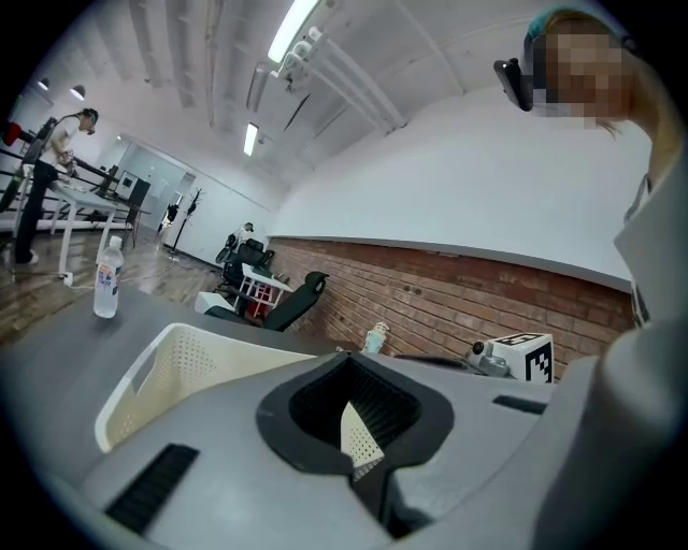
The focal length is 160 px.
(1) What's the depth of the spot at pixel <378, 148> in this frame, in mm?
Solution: It's 1484 millimeters away.
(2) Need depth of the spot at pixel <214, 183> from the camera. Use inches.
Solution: That's 132 inches.
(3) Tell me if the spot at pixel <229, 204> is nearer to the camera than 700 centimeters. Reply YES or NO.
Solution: YES
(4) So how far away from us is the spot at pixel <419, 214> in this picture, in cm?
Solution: It's 83 centimeters away.
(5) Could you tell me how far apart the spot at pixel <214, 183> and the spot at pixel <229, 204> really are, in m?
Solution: That's roughly 0.74 meters.
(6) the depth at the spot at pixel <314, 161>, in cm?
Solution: Roughly 303 centimeters.
